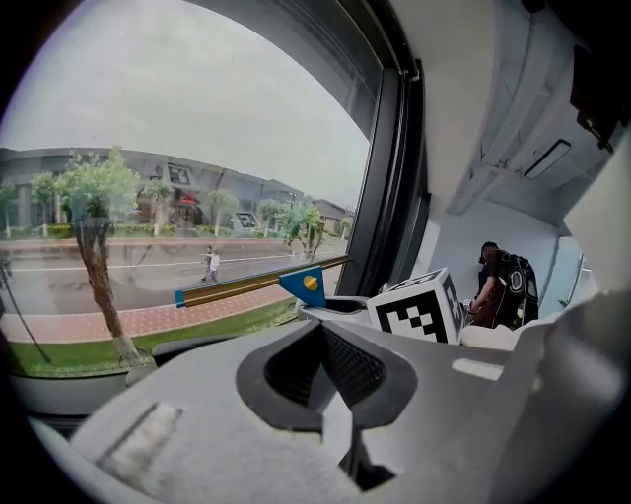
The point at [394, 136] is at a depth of 29 cm.
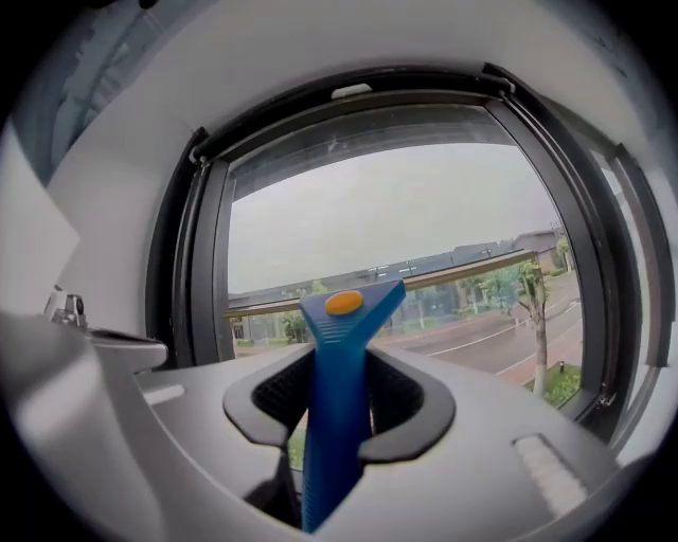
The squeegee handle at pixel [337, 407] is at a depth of 7 cm.
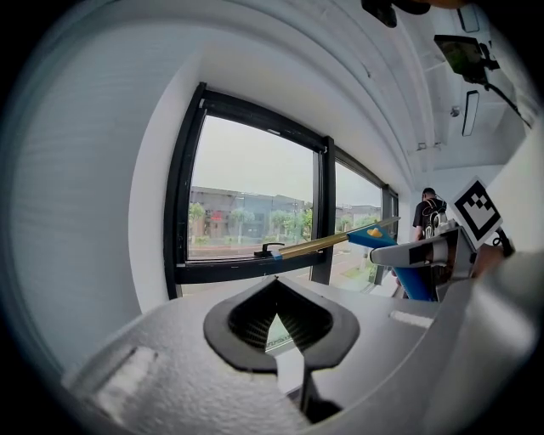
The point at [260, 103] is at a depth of 59 cm.
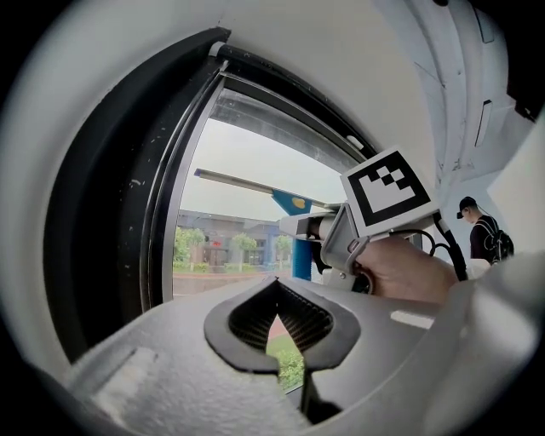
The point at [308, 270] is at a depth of 17 cm.
